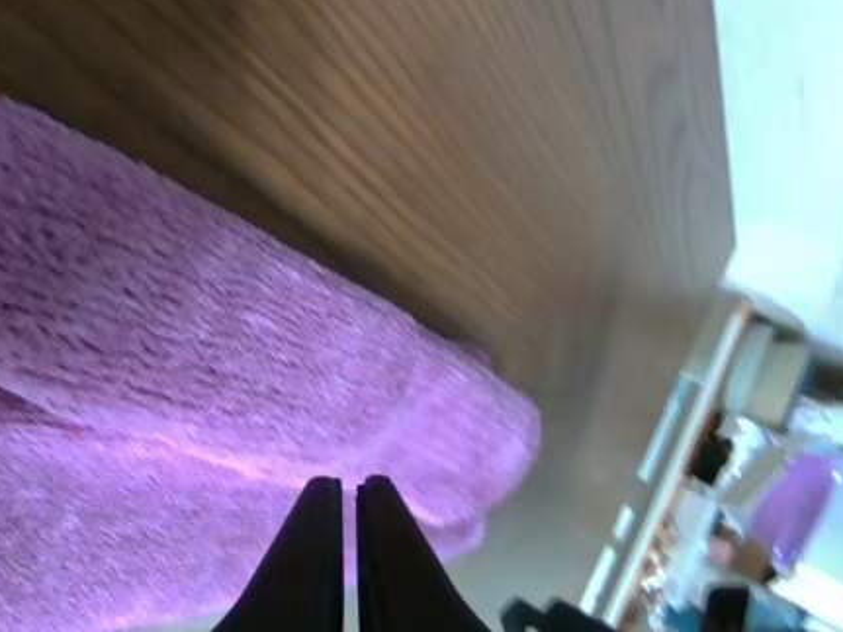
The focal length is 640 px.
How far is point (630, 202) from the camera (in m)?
0.443
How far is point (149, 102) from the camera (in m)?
0.147
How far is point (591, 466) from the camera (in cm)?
62.7
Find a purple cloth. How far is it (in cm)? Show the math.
Pixel: (789, 513)
Endpoints: (767, 551), (820, 457)
Size in the image = √((820 − 767)² + (551 − 457)²) = 108 px
Actual size ≈ 24.1 cm
Distance = focal length × actual size / size in the image = 640 × 24.1 / 108 = 142.8 cm
